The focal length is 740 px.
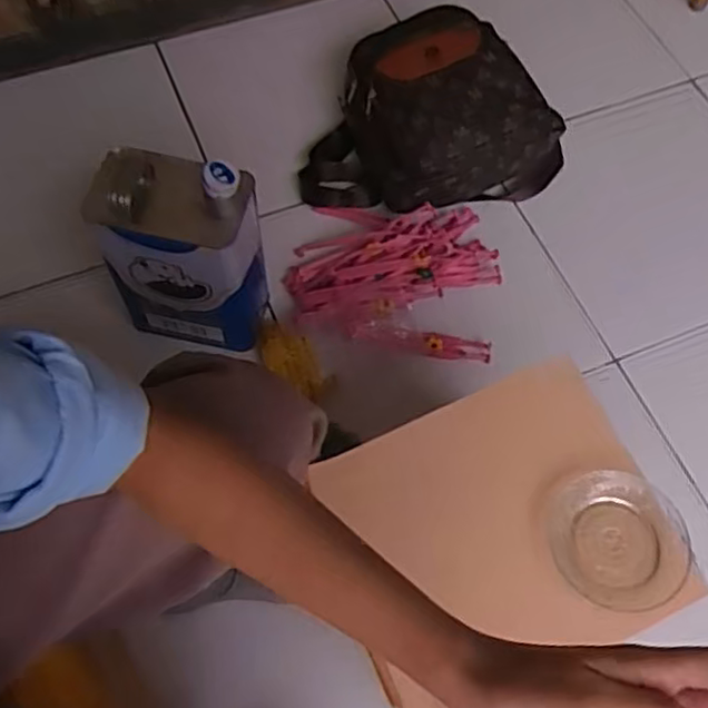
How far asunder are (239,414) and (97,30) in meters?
0.819

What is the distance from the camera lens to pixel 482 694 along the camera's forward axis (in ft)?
0.995

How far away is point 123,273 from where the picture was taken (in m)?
0.828

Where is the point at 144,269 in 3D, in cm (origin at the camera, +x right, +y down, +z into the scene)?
(-23.1, -9.2, 80.9)

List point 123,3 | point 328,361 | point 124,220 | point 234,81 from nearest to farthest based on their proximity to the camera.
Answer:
point 124,220 < point 328,361 < point 123,3 < point 234,81

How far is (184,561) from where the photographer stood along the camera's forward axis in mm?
512

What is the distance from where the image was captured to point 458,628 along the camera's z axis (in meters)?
0.331

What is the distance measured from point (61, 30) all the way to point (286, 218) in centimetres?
41.3

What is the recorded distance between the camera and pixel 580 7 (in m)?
1.279

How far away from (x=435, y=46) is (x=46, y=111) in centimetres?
65.1

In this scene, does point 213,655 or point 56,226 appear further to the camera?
point 56,226

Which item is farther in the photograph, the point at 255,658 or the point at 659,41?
the point at 659,41

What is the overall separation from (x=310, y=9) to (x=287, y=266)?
0.488m

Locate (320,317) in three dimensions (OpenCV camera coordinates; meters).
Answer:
(-0.043, -0.045, 0.924)

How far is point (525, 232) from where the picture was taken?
1041 mm

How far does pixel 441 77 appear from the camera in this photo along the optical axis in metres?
0.948

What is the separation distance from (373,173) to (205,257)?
342mm

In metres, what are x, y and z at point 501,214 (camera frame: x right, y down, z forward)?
(0.209, -0.198, 1.040)

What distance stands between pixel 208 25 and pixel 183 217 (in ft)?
1.663

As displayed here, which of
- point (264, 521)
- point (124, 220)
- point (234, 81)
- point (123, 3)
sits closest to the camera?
point (264, 521)

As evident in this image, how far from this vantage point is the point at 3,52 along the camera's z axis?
3.389ft

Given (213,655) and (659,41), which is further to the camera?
(659,41)

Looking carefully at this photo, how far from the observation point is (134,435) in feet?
1.172
